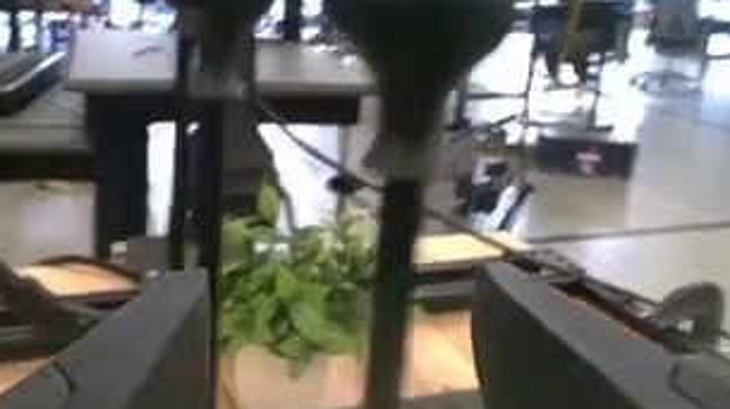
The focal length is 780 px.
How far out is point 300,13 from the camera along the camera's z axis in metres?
1.529

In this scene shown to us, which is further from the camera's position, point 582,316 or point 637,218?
point 637,218

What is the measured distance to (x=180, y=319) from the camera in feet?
0.269

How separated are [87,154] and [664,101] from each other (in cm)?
516.7

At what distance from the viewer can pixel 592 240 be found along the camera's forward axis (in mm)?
3365

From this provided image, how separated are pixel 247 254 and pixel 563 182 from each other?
372.9cm

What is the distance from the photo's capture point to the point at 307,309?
482 millimetres

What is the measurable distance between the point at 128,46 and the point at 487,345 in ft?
4.152

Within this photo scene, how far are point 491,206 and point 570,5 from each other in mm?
2069

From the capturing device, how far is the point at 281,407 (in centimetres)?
53.4

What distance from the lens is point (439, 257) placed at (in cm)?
83.4

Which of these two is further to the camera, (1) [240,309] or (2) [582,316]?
(1) [240,309]

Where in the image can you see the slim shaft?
[391,326]

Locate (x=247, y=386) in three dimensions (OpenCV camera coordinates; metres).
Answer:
(-0.081, 0.123, 0.531)

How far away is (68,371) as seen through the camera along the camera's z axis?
6.9 cm

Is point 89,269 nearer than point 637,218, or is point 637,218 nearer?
point 89,269

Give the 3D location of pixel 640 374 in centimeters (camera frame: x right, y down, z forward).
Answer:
(2.5, 1.6, 7.6)

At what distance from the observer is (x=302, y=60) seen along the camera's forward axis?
1.245 m
